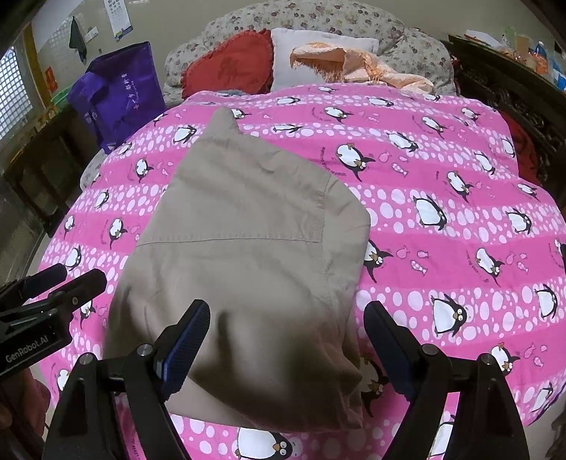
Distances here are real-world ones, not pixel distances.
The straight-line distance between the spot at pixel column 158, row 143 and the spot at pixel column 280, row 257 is 14.4 inches.
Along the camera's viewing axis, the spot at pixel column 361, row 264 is 7.3 inches out.
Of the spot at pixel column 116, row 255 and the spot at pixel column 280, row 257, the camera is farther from the spot at pixel column 116, row 255.
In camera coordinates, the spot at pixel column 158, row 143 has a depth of 14.7 inches.
